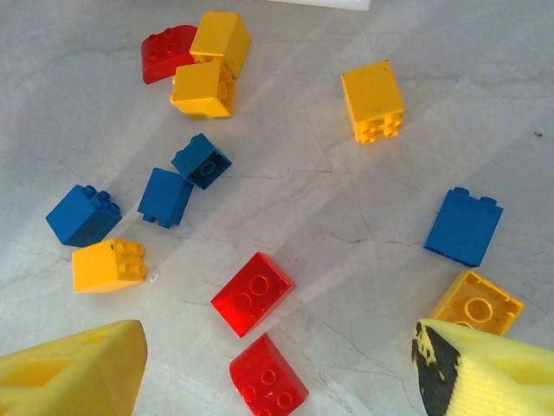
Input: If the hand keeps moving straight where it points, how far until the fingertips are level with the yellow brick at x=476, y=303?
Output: 7.9 centimetres
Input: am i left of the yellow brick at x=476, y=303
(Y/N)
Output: Y
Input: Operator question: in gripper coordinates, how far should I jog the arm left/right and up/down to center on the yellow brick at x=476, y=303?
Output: right by 11.2 centimetres / down by 5.8 centimetres
